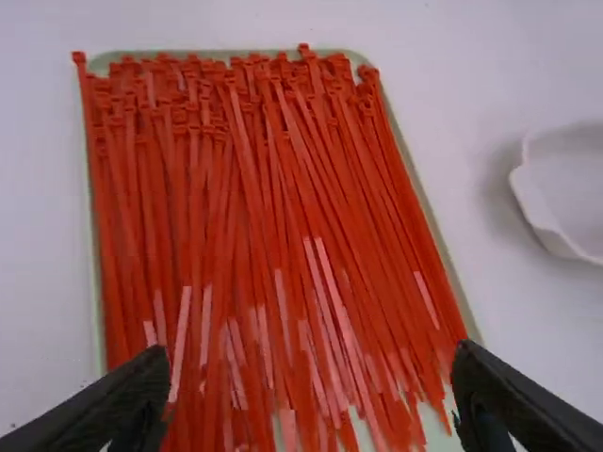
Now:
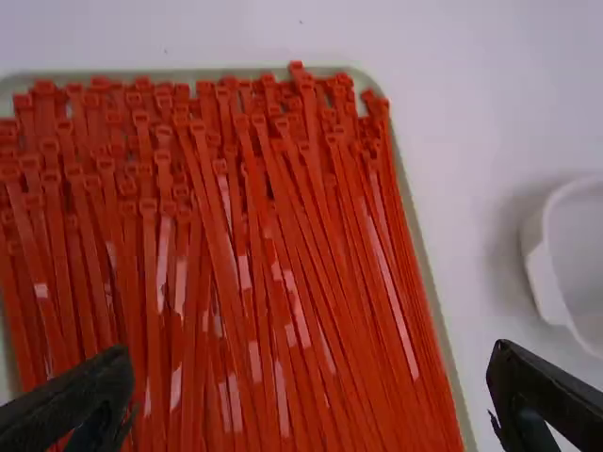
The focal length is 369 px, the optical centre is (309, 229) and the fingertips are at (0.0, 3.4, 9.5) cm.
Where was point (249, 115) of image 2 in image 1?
[268, 76]
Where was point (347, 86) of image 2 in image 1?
[344, 61]
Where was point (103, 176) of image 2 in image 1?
[163, 110]
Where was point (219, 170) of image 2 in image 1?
[245, 109]
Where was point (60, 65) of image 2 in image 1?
[137, 46]
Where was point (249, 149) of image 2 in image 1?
[268, 97]
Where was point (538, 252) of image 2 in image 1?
[520, 171]
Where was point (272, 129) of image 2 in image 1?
[285, 84]
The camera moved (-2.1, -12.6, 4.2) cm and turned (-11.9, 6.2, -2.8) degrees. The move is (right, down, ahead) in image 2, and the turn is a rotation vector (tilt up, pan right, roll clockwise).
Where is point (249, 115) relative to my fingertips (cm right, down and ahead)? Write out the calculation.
In image 1: (268, 76)
Lens distortion: small
Corrected for the turn = (268, 76) rotated by (11.9, -6.2, 2.8) degrees = (230, -31)
Shift in y = -31 − 115 = -146 px
Pixels from centre = -31 − 229 = -260 px
Depth = (focal length × move down − pixels from centre × move ahead) ÷ shift = (369 × (-12.6) − (-260) × 4.2) ÷ (-146) = (-4649.4 − (-1092)) ÷ (-146) = -3557.4 ÷ (-146) = 24.4 cm
Right of the camera = (x − centre x) × depth ÷ focal length = (249 − 309) × 24.4 ÷ 369 = -4.0 cm
Down from the camera = (y − centre y) × depth ÷ focal length = (115 − 229) × 24.4 ÷ 369 = -7.5 cm
Offset = (right, down, depth) − fingertips = (-4.0, -7.5, 24.4) − (0.0, 3.4, 9.5) = (-4.0, -10.9, 14.9) cm
Would the fingertips close on that exact spot? no
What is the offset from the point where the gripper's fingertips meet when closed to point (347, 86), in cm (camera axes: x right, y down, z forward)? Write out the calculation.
In image 1: (344, 61)
Lens distortion: small
Corrected for the turn = (344, 61) rotated by (11.9, -6.2, 2.8) degrees = (317, -40)
Shift in y = -40 − 86 = -126 px
Pixels from centre = -40 − 229 = -269 px
Depth = (focal length × move down − pixels from centre × move ahead) ÷ shift = (369 × (-12.6) − (-269) × 4.2) ÷ (-126) = (-4649.4 − (-1129.8)) ÷ (-126) = -3519.6 ÷ (-126) = 27.9 cm
Right of the camera = (x − centre x) × depth ÷ focal length = (347 − 309) × 27.9 ÷ 369 = 2.9 cm
Down from the camera = (y − centre y) × depth ÷ focal length = (86 − 229) × 27.9 ÷ 369 = -10.8 cm
Offset = (right, down, depth) − fingertips = (2.9, -10.8, 27.9) − (0.0, 3.4, 9.5) = (2.9, -14.2, 18.4) cm
Would the fingertips close on that exact spot? no
